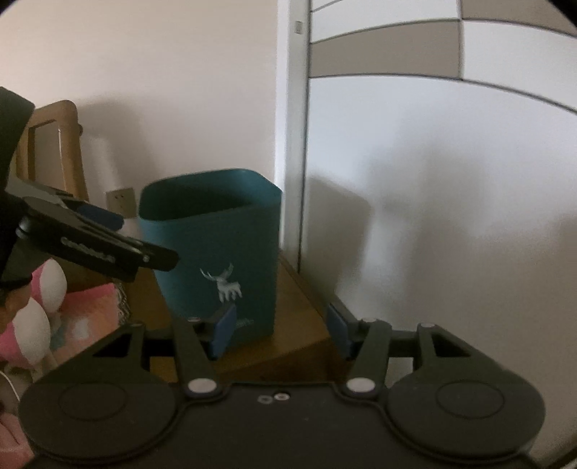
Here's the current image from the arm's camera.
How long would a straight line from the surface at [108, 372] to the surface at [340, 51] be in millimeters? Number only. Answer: 604
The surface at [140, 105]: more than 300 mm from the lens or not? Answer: Yes.
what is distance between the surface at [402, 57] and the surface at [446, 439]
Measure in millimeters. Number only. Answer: 457
